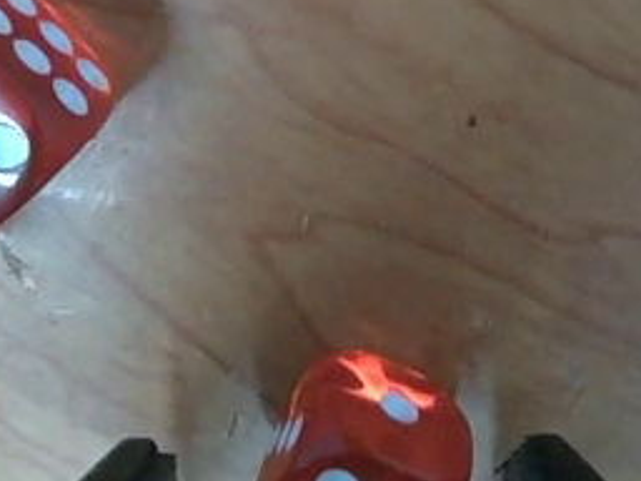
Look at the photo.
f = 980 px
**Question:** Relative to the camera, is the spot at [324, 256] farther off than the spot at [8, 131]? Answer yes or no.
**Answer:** Yes.

